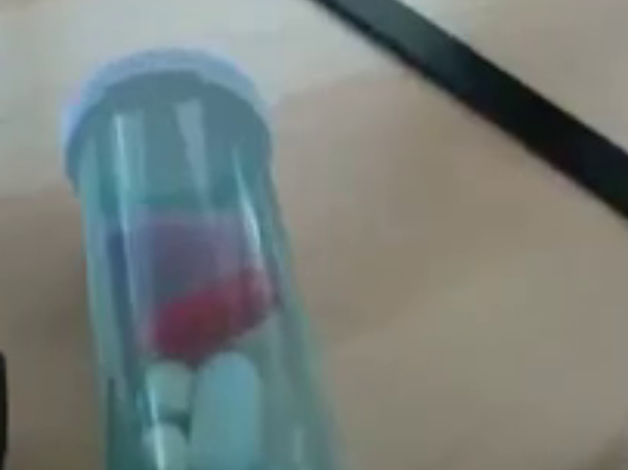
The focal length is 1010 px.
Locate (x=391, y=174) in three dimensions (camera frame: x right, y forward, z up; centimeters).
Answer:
(1.1, 14.3, 0.9)

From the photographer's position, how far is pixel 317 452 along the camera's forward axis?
88mm

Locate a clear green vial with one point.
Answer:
[205,388]

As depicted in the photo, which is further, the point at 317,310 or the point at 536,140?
the point at 536,140

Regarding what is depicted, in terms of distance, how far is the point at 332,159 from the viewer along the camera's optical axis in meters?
0.144

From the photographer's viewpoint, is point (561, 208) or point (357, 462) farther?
point (561, 208)

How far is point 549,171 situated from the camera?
147 millimetres

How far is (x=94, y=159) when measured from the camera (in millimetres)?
114

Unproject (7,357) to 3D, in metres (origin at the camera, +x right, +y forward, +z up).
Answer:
(-0.035, 0.112, -0.014)

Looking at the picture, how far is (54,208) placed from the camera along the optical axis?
0.432 ft

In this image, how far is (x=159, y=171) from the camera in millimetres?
109

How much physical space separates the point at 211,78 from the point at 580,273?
5.3cm

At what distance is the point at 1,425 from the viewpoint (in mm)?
102

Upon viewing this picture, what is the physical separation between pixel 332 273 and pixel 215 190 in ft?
0.081

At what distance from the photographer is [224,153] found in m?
0.113

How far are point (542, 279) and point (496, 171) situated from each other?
0.071ft
